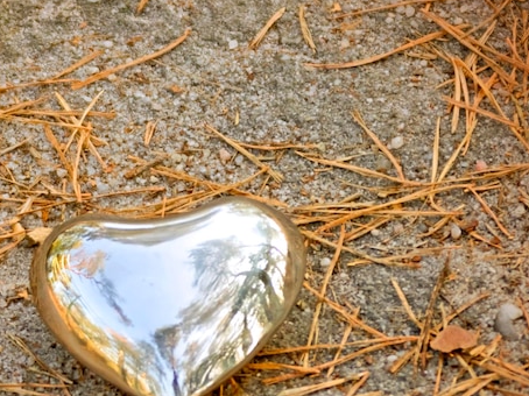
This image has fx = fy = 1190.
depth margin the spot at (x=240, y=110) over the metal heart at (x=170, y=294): 0.057m.
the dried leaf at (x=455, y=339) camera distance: 0.381m.
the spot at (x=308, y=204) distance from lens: 0.411m.
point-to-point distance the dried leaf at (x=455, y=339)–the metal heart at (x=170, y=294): 0.093m.
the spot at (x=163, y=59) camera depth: 0.430m.
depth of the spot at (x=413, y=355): 0.384m.
